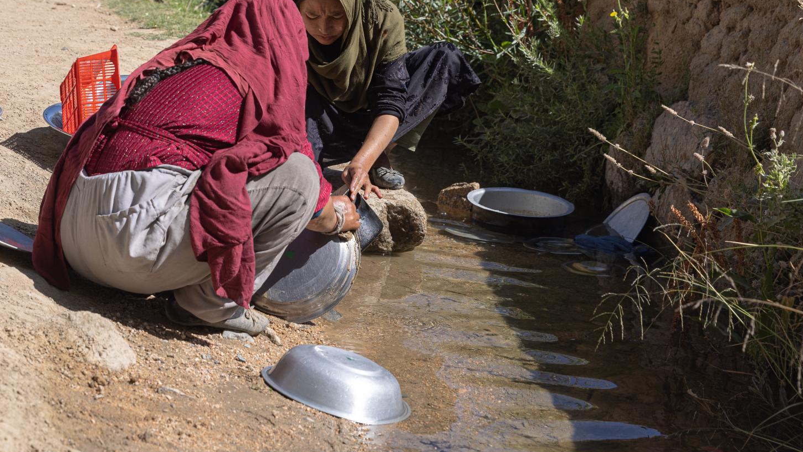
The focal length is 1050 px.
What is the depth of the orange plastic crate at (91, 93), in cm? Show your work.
Opposite edges: (115, 44), (67, 132)
Physical span: about 43.7 cm
Apparent span = sqrt((115 - 67)^2 + (132 - 44)^2) = 100 px
Distance = focal length * physical span / apparent span = 1050 * 43.7 / 100 = 458.9 cm
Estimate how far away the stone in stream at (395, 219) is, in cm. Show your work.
Opposite edges: (396, 190), (396, 252)
Physical span: about 26.2 cm
Apparent span = 252 - 190 = 62 px
Distance = focal length * physical span / apparent span = 1050 * 26.2 / 62 = 443.7 cm
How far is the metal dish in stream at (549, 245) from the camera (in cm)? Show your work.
Opposite edges: (523, 244), (580, 248)
Physical span: about 24.9 cm
Apparent span = sqrt((580 - 523)^2 + (248 - 244)^2) = 57 px
Distance = focal length * physical span / apparent span = 1050 * 24.9 / 57 = 458.7 cm
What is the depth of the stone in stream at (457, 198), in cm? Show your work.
Opposite edges: (437, 212), (479, 184)
Physical span: about 23.6 cm
Apparent span = sqrt((479 - 437)^2 + (212 - 184)^2) = 50 px
Distance = focal length * physical span / apparent span = 1050 * 23.6 / 50 = 495.6 cm
